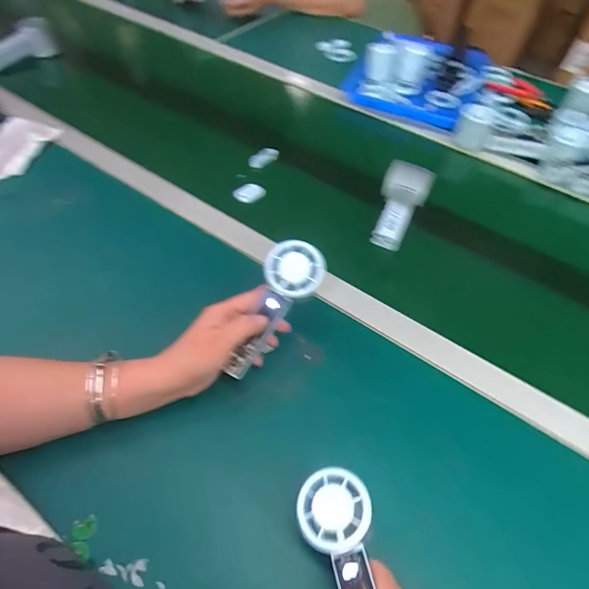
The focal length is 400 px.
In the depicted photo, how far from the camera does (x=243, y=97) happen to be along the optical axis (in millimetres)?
950

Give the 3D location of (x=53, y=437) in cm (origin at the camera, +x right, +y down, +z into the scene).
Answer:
(-22.4, 13.2, 36.9)

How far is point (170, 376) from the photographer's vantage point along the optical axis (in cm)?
37.5

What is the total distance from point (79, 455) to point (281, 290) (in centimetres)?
25.0

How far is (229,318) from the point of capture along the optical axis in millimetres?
391

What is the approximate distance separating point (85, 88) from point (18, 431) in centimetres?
71.8

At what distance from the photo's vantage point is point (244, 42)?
3.330 ft

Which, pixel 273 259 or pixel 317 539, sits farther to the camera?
pixel 273 259

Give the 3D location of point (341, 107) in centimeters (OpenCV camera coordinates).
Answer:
(9.9, -39.0, 83.1)

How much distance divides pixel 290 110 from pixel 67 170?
0.551 metres

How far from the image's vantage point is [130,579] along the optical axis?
0.325m

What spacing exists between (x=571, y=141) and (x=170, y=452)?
0.776 m

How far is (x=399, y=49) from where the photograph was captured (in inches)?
33.13

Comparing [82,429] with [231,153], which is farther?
[231,153]

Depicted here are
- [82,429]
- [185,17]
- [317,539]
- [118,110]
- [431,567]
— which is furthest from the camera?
[185,17]

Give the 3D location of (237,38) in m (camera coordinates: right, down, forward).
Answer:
(-0.142, -0.633, 0.984)

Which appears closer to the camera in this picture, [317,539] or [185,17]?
[317,539]

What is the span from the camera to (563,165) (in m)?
0.672

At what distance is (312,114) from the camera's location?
895 millimetres

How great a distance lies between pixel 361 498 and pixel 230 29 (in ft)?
3.505

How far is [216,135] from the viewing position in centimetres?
103.7

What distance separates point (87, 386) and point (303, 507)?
222 mm

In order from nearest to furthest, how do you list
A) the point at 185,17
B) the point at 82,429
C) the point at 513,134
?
the point at 82,429 < the point at 513,134 < the point at 185,17
